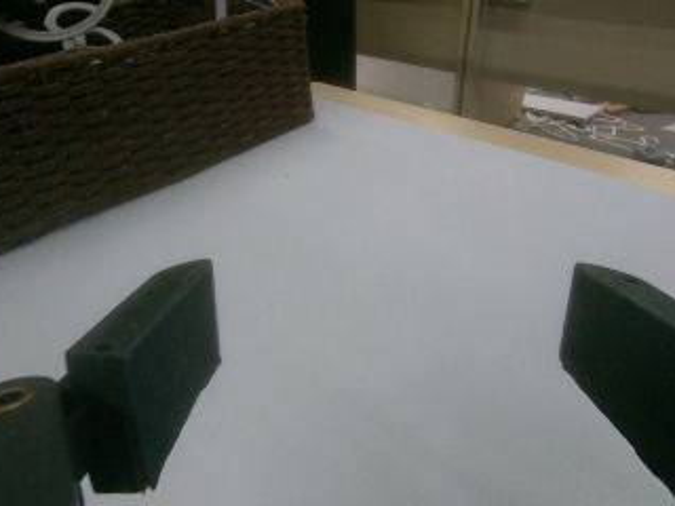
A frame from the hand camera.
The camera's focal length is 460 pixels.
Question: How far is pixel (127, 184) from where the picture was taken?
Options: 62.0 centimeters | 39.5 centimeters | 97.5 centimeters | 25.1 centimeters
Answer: 39.5 centimeters

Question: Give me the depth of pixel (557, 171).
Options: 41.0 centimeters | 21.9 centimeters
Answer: 41.0 centimeters

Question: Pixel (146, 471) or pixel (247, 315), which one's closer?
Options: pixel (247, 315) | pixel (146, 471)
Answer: pixel (146, 471)

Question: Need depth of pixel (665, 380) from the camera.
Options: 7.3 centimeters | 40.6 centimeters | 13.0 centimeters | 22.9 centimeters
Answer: 7.3 centimeters

